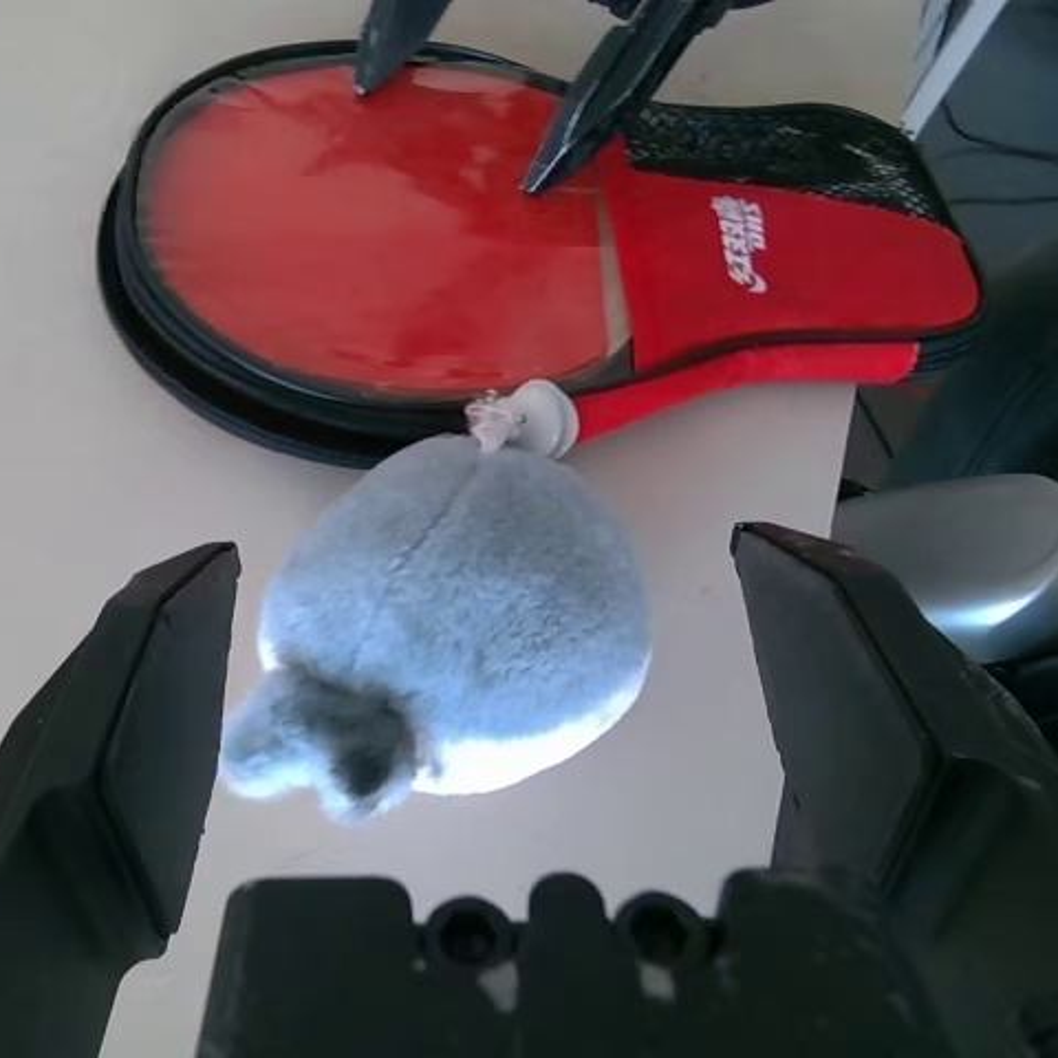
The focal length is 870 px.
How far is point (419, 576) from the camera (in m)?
0.168
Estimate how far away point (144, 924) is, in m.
0.087
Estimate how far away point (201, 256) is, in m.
0.276
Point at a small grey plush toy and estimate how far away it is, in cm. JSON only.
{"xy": [455, 640], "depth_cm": 16.3}
